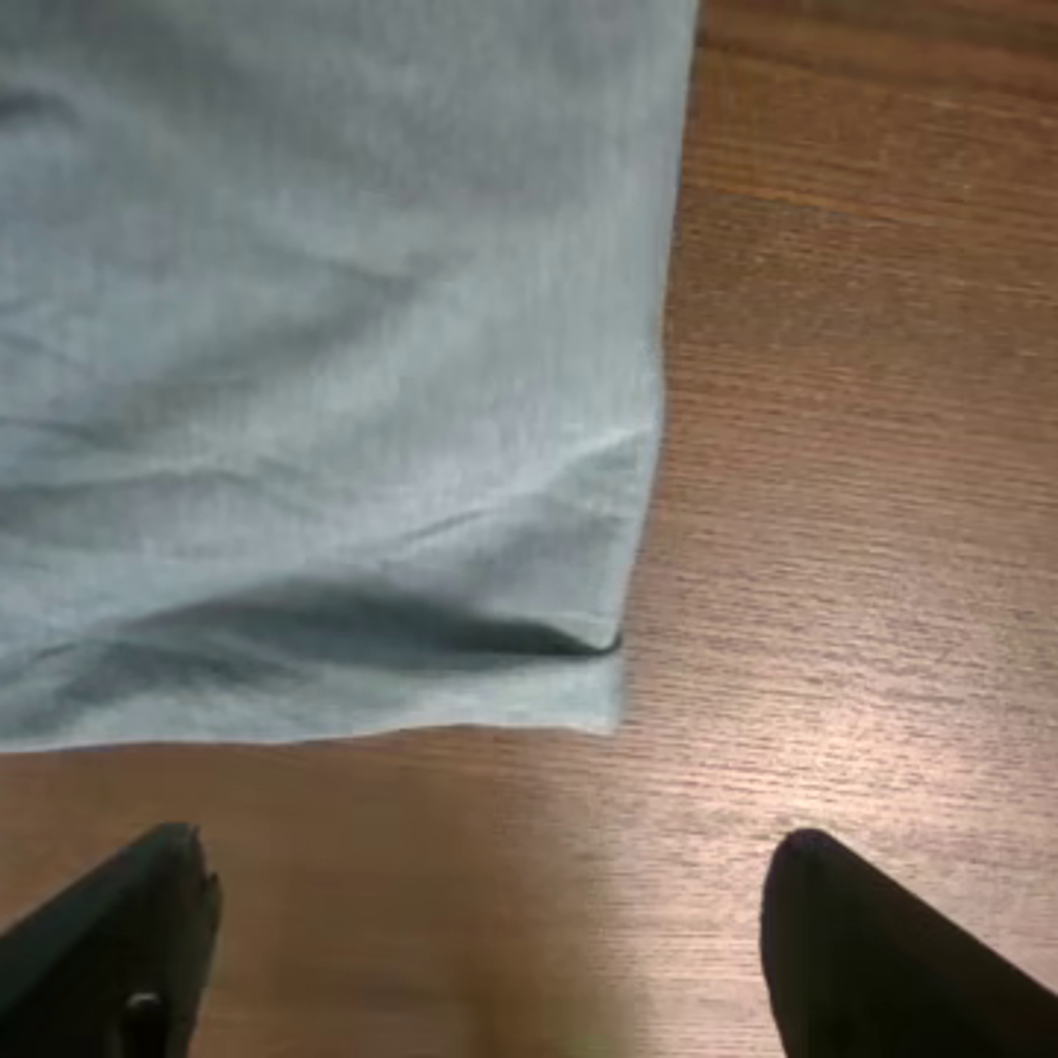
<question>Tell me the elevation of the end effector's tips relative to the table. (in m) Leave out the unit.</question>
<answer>0.14</answer>
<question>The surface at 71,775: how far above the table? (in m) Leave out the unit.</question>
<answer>0.00</answer>
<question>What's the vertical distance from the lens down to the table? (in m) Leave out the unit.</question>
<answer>0.22</answer>
